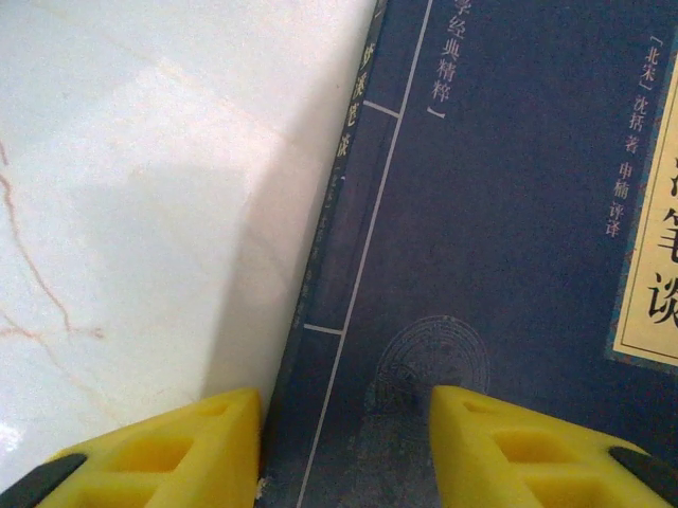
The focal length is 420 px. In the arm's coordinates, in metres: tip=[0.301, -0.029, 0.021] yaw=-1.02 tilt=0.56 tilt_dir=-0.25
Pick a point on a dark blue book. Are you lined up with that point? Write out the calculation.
Dark blue book: pixel (493, 258)
Going straight down, the gripper lands at: (346, 408)
Gap right in the picture ~ 0.038 m
Gap up in the picture ~ 0.033 m
Picture right, in the arm's axes = (cos(yaw), sin(yaw)) = (cos(-1.02), sin(-1.02)) = (0.523, -0.852)
Picture up, in the arm's axes = (-sin(yaw), cos(yaw)) = (0.852, 0.523)
Move = gap right * picture right + gap up * picture up = 0.038 * (0.523, -0.852) + 0.033 * (0.852, 0.523) = (0.048, -0.015) m
Target = tip + move = (0.301, -0.029) + (0.048, -0.015) = (0.349, -0.044) m
Distance to move = sqrt(0.048**2 + (-0.015)**2) = 0.050 m
Lined up (within 0.02 m)? 0.050 >= 0.02, so no
